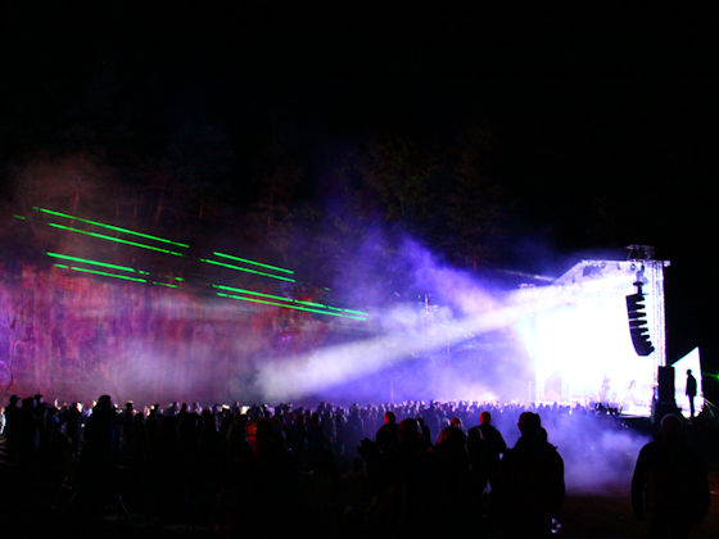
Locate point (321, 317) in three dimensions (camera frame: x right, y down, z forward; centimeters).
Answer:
(-217, 275, 3602)

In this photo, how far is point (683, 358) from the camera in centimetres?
2495

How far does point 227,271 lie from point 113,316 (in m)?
6.90

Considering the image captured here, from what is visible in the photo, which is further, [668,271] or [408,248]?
[408,248]

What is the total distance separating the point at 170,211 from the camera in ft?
109

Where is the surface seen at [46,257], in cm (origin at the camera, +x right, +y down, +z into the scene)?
(-1355, -53, 2703)

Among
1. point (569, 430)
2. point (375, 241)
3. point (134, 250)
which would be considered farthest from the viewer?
point (375, 241)

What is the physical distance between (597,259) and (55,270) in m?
24.0

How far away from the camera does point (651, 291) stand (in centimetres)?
2687

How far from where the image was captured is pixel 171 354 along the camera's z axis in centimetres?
2996

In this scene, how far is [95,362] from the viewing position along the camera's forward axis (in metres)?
27.2

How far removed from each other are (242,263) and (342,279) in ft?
19.8

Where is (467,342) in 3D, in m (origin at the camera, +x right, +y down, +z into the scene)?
(6.71, 4.49, 39.29)

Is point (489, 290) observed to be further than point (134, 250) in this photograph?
Yes

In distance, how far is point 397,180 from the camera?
37447 mm

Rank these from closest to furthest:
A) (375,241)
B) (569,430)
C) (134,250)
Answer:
(569,430) < (134,250) < (375,241)

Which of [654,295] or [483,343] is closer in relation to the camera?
[654,295]

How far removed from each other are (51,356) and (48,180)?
8.21m

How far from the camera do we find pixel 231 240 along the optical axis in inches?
1351

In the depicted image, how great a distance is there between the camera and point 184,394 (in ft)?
98.0

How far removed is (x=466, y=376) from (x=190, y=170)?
20881mm

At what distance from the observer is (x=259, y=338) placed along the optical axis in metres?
33.2

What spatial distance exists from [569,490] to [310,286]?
72.4ft
